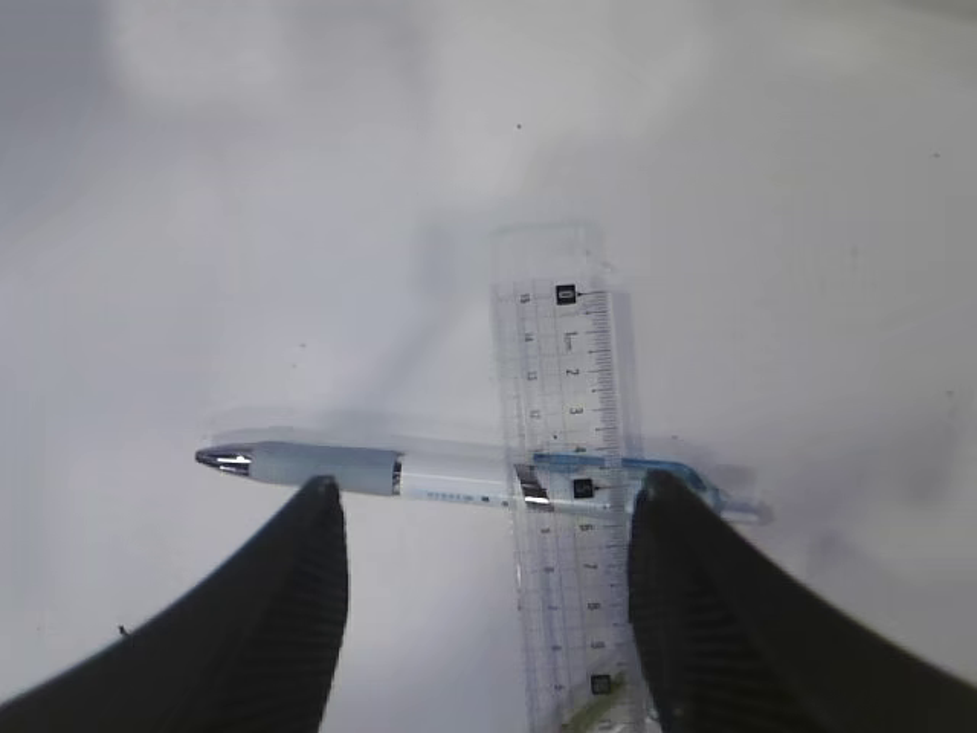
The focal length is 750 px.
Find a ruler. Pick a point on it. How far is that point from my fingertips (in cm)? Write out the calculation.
Where the fingertips would meet: pixel (483, 494), depth ≈ 12.1 cm
Ruler: pixel (554, 304), depth ≈ 20.4 cm
Ahead = object depth - fingertip depth = 20.4 - 12.1 = 8.3 cm
Right of the fingertips ≈ 1.9 cm
Down from the fingertips ≈ -3.4 cm
Distance = sqrt(ahead^2 + right^2 + down^2) = sqrt(8.3^2 + 1.9^2 + (-3.4)^2) = 9.2 cm
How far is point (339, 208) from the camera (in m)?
0.208
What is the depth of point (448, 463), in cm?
20.1
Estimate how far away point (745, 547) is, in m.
0.093
